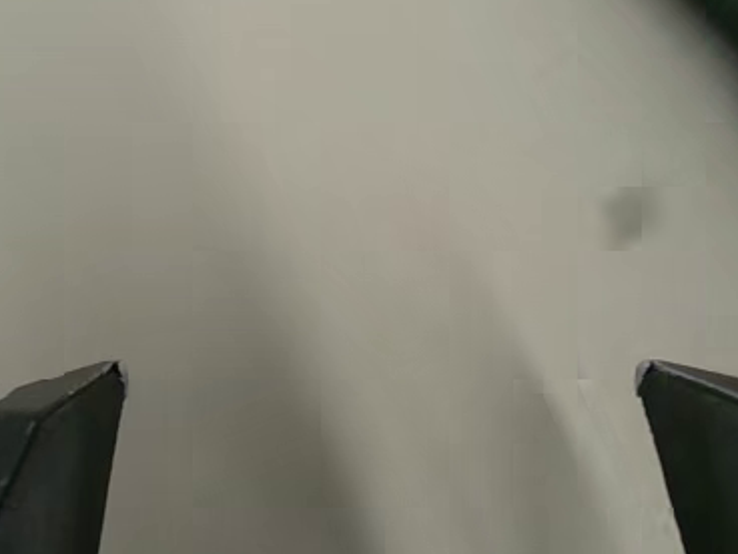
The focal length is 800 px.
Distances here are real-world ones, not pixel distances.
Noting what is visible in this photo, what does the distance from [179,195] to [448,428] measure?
0.190ft

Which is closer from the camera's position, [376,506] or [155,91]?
[376,506]

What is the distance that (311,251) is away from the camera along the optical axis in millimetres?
133

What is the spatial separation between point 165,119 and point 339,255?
1.51 inches

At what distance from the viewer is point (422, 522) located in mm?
115

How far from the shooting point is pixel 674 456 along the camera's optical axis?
0.092 m

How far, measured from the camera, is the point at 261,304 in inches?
5.01

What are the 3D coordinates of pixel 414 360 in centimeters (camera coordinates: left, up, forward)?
(-0.7, -1.3, 12.8)

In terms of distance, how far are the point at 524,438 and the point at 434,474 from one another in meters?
0.016

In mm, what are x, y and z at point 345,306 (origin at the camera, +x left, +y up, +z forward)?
(4, -5, 130)

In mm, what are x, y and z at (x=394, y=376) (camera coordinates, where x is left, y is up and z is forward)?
(-4, -16, 126)

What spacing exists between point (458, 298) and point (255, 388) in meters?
0.037

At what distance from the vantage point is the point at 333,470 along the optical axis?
11.6 cm

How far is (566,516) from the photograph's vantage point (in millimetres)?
118

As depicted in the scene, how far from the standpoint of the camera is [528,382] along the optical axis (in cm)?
12.9

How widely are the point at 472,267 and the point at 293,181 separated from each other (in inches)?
1.33

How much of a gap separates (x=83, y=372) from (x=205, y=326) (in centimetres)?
3.4

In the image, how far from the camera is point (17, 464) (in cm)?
6.5

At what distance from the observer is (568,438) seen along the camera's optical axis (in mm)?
125
